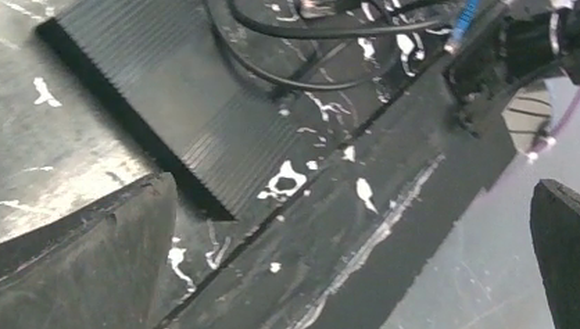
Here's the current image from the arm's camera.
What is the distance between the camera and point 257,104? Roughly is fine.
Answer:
Roughly 0.35m
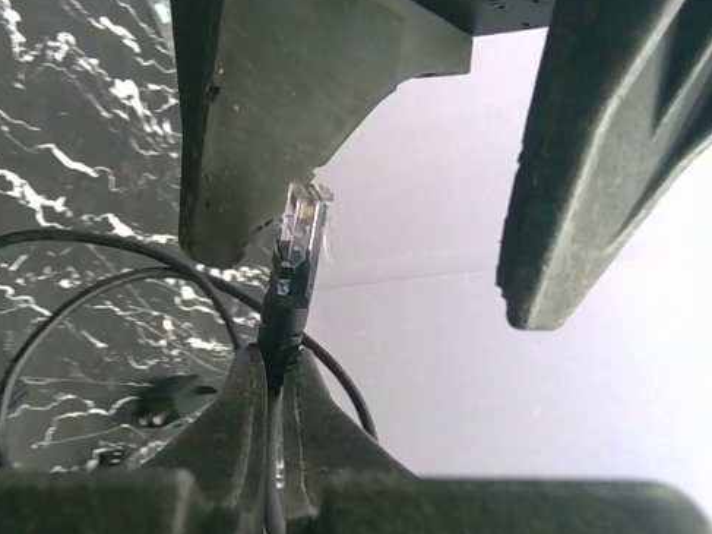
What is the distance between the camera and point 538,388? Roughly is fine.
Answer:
Roughly 0.74m
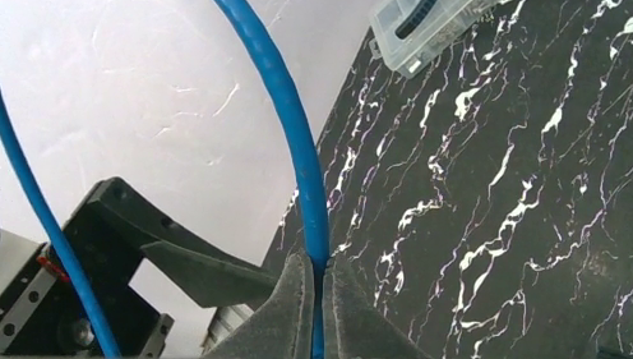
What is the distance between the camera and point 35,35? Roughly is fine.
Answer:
Roughly 0.67m
